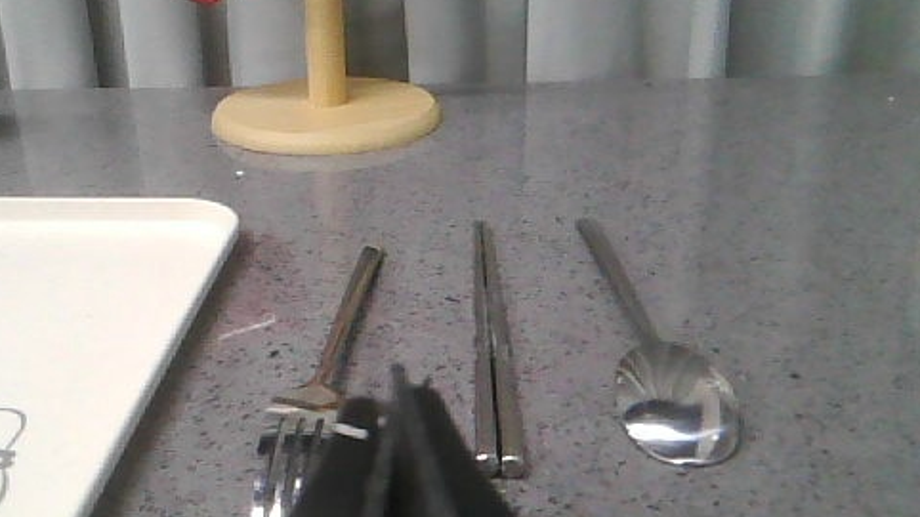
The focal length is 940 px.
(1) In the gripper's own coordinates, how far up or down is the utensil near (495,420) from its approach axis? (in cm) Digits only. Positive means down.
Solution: 9.4
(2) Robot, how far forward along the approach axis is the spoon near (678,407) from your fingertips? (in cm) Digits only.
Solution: 16.2
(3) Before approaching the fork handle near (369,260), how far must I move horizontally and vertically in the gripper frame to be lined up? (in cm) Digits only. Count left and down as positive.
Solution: 0.9, 9.4
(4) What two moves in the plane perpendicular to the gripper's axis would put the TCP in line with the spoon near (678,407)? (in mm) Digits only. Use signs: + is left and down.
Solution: -91, 94
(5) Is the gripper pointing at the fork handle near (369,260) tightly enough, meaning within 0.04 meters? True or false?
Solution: false
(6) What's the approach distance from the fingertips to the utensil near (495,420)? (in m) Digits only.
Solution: 0.154
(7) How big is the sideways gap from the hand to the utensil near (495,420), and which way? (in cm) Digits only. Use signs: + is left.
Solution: -3.3
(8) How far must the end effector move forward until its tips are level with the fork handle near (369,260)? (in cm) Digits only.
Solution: 27.8
